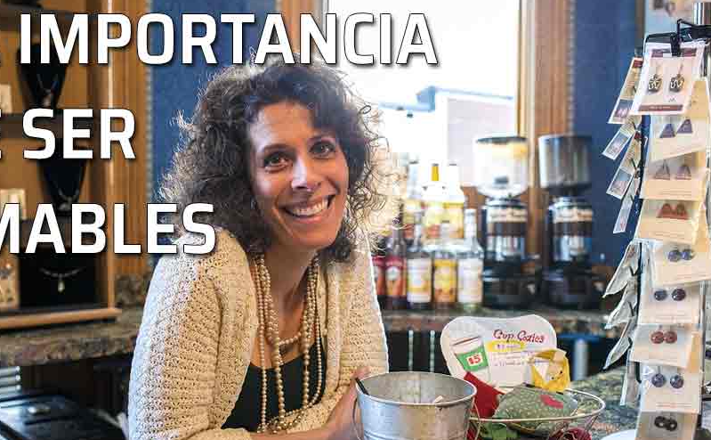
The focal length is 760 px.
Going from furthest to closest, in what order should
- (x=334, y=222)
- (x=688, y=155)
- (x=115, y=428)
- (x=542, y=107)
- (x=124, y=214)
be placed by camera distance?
(x=542, y=107) > (x=124, y=214) > (x=115, y=428) > (x=334, y=222) > (x=688, y=155)

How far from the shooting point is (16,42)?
2362 millimetres

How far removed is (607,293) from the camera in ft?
3.68

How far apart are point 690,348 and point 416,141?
2112 mm

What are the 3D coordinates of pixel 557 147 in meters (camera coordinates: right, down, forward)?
(0.73, -0.26, 2.79)

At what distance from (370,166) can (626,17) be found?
1905mm

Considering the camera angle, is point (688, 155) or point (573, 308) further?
point (573, 308)

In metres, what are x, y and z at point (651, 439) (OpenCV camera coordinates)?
(0.38, 0.29, 1.00)

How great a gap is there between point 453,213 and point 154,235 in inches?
61.9

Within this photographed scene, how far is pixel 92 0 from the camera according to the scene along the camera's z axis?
2.38 metres

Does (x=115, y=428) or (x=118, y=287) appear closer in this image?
(x=115, y=428)

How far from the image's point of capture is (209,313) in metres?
1.15

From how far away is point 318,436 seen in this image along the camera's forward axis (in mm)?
1099

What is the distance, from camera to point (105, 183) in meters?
2.34

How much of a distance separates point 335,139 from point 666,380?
2.09 feet

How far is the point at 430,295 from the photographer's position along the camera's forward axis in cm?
266

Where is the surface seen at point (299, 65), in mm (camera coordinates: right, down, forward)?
(-98, -269, 1335)

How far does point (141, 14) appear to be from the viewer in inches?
104

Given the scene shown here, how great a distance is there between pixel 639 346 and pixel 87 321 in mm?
1761

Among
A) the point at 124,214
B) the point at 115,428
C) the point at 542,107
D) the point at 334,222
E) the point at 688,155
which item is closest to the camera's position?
the point at 688,155

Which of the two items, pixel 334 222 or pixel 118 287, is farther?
pixel 118 287

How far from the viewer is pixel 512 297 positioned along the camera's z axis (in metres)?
2.68

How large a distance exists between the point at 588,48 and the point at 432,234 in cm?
102
